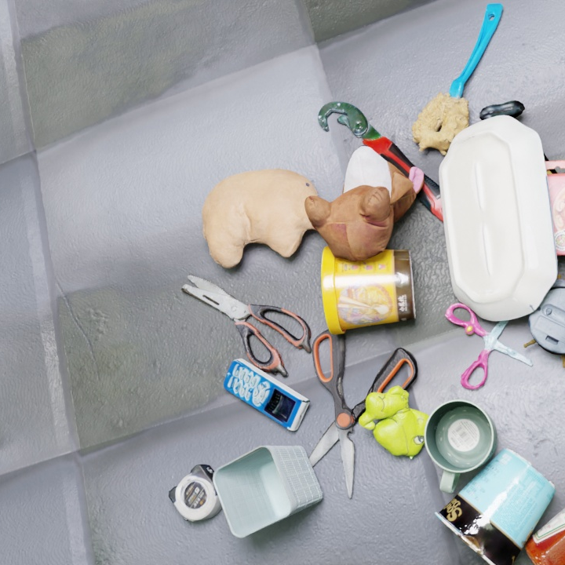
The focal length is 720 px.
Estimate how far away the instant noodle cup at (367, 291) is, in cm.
95.7
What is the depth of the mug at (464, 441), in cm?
88.5
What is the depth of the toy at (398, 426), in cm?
93.0
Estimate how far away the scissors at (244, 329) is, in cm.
103.6
